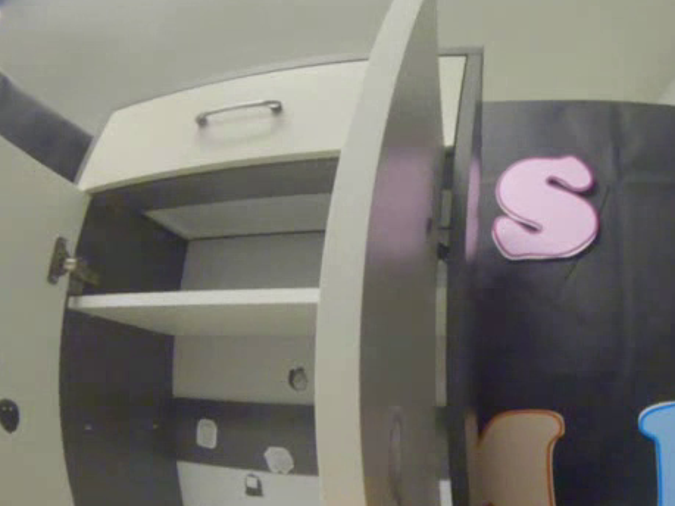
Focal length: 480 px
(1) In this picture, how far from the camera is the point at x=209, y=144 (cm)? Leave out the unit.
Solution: 52
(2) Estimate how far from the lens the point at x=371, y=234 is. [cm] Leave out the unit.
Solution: 16
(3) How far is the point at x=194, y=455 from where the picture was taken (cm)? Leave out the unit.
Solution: 71
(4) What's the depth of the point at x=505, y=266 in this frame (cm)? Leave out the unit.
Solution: 78
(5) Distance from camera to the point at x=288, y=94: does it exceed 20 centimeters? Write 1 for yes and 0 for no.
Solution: 1
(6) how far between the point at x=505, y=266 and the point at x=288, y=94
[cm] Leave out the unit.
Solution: 50
